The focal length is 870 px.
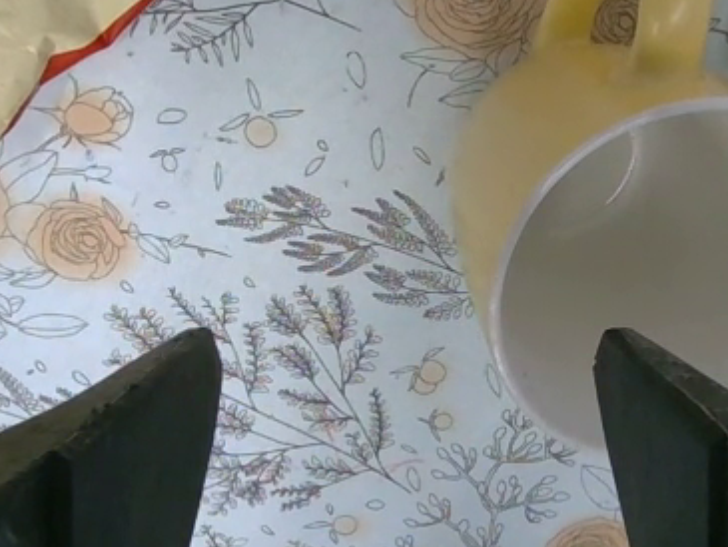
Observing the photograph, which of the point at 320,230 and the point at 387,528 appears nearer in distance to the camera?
the point at 320,230

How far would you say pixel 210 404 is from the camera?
0.480 feet

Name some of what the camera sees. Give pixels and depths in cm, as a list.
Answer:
- upright yellow mug (635,250): 25.0 cm

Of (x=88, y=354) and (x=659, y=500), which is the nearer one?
(x=659, y=500)

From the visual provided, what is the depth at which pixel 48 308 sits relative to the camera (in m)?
0.273

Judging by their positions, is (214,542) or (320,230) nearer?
(320,230)

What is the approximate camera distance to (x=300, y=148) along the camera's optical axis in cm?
25.6

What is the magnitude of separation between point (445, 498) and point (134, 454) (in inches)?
8.73

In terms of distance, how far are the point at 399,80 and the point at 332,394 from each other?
0.108 metres

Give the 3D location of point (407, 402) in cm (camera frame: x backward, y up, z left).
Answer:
(-29.6, -4.4, -1.5)

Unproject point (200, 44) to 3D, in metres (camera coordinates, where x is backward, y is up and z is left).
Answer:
(-0.242, 0.064, 0.045)

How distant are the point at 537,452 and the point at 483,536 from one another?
4.1 cm

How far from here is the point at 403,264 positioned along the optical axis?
0.274 m

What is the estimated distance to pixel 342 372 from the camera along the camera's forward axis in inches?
11.37

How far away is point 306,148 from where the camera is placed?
25.6 centimetres

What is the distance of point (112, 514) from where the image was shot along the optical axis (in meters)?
0.101

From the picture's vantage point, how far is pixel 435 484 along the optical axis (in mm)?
311

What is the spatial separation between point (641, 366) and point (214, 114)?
164 mm
